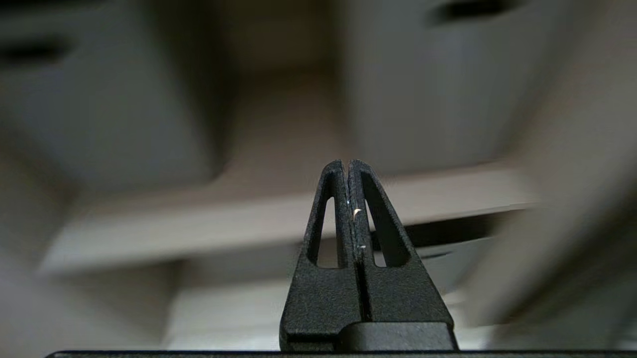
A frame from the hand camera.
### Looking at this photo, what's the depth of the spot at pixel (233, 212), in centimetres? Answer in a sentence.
In camera coordinates, the spot at pixel (233, 212) has a depth of 51.4 cm.

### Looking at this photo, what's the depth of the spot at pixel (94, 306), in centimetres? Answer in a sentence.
In this image, the depth of the spot at pixel (94, 306) is roughly 57.5 cm.

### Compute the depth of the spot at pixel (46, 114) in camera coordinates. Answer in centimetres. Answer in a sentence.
From where the picture was taken, the spot at pixel (46, 114) is about 39.2 cm away.

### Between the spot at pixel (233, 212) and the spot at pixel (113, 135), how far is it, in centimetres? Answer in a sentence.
Measured in 3D, the distance from the spot at pixel (113, 135) to the spot at pixel (233, 212) is 19.7 cm.

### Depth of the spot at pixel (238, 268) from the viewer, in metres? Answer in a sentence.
Seen from the camera, the spot at pixel (238, 268) lies at a depth of 0.769 m.

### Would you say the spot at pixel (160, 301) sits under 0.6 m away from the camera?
no

